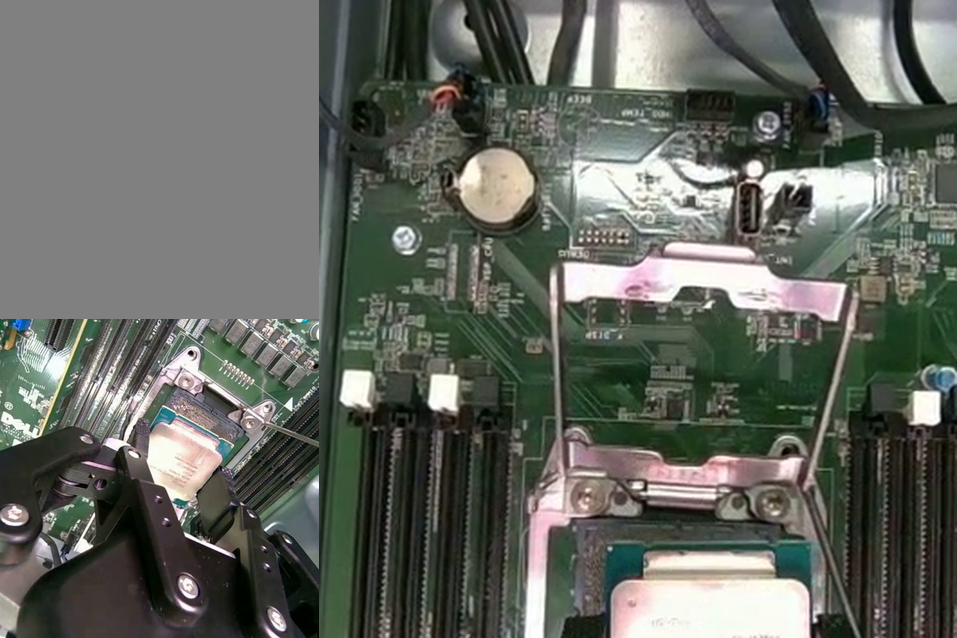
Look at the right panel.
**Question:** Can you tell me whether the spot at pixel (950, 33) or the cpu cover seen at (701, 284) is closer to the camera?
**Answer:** It looks like the cpu cover seen at (701, 284) is nearer.

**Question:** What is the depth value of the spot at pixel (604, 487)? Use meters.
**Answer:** The camera is 0.177m from the spot at pixel (604, 487).

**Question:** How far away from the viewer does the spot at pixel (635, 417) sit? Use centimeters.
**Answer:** That's 18.5cm.

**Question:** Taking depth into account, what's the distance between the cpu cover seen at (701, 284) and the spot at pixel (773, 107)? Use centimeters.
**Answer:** 7.9cm

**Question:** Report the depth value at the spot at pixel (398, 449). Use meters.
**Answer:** About 0.182m.

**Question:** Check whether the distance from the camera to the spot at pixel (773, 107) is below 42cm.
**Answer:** Yes.

